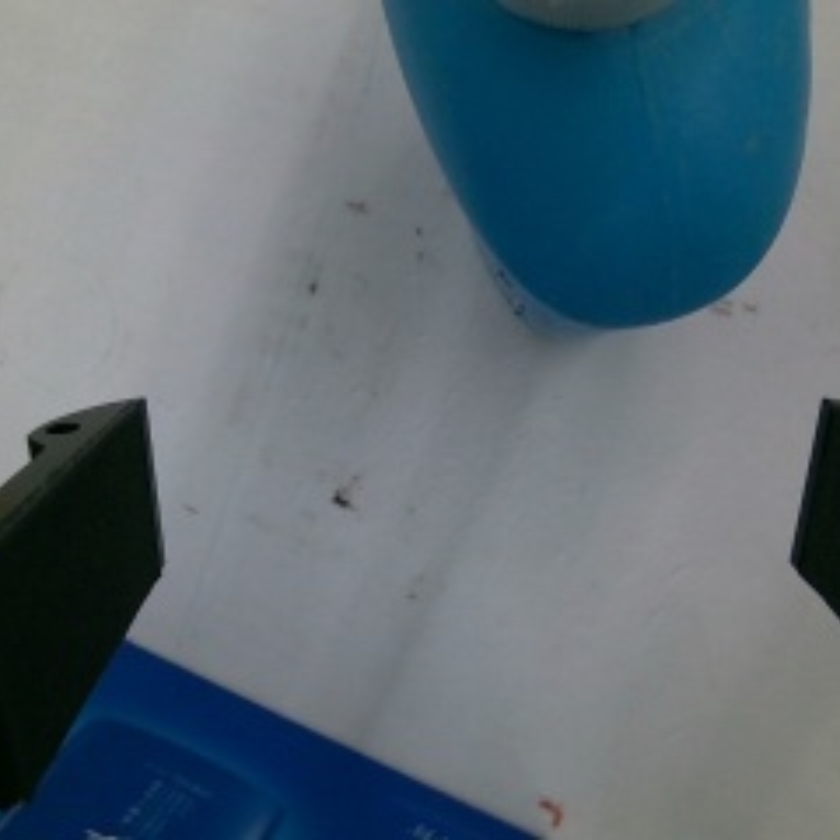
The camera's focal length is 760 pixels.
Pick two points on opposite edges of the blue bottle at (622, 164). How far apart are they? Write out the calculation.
Real span: about 4.7 cm
Endpoints: (442, 164), (799, 164)
Apparent span = 799 - 442 = 357 px
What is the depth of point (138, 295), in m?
0.28
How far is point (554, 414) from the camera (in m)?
0.26
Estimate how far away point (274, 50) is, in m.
0.26
